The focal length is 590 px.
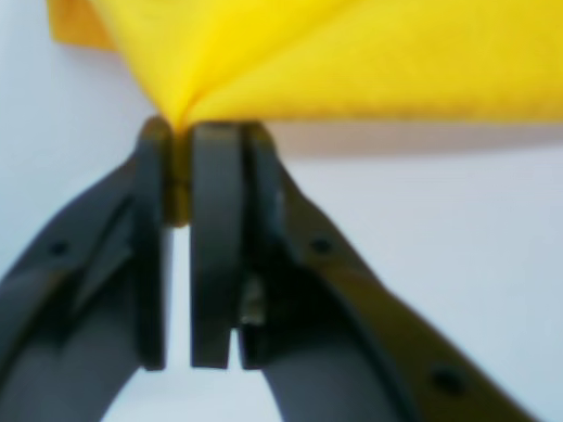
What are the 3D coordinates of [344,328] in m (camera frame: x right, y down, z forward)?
(0.007, 0.014, 0.075)

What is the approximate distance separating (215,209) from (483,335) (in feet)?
0.403

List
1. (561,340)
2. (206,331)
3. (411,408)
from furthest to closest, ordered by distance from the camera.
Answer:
(561,340), (206,331), (411,408)

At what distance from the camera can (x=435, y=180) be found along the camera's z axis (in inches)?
7.19

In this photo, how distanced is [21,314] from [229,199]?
1.48 inches

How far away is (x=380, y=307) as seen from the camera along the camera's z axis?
0.250 feet

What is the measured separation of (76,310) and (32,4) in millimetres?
184

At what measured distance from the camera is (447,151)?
180mm

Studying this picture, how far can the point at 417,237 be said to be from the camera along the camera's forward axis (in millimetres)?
188

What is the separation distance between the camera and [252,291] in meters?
0.097

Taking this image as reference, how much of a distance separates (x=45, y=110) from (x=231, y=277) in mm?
168

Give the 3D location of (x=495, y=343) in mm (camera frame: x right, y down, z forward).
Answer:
(62, 39, 186)

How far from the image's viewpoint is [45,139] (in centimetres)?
22.8

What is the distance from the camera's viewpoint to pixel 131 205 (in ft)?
0.298

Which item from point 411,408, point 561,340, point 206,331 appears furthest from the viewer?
point 561,340

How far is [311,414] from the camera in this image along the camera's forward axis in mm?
86

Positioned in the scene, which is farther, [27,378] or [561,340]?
[561,340]

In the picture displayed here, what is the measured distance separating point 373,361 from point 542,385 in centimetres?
13.7

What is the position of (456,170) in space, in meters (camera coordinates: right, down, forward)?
(0.050, -0.012, 0.180)

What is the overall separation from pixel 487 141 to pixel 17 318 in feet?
0.474

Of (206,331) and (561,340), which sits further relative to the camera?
(561,340)

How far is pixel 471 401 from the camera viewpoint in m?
0.064
